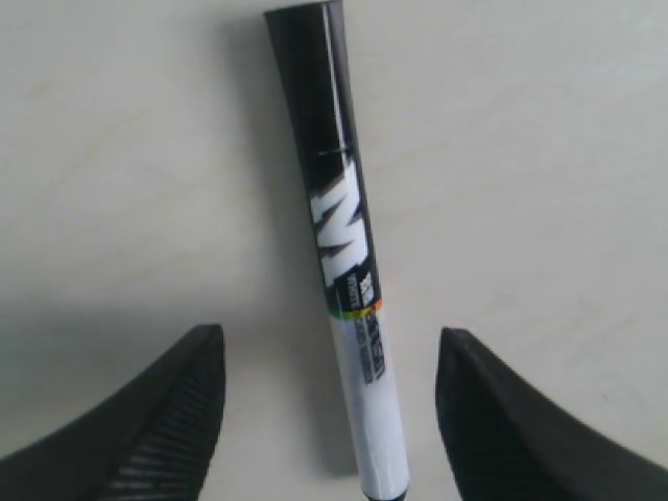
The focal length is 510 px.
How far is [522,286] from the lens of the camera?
0.487ft

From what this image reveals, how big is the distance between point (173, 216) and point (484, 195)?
83mm

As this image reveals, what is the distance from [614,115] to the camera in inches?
5.24

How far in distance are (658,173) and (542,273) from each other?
40mm

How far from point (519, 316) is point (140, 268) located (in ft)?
0.356

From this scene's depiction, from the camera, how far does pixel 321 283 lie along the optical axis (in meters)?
0.145

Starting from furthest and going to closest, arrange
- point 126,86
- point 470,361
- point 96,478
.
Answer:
point 126,86, point 470,361, point 96,478

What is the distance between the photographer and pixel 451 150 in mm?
134

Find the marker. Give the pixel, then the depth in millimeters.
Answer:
(351,261), 126 millimeters

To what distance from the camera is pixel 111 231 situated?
13.5 cm

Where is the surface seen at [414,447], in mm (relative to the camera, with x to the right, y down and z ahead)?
(27, 71, 166)

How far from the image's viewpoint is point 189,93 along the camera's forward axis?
0.408 feet

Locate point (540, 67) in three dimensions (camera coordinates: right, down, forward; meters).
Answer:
(0.051, -0.039, 0.128)

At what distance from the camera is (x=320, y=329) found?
149 mm

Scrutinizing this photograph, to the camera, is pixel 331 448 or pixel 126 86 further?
pixel 331 448

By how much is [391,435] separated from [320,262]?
5.7 cm

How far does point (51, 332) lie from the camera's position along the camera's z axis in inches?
5.65

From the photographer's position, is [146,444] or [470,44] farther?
[470,44]
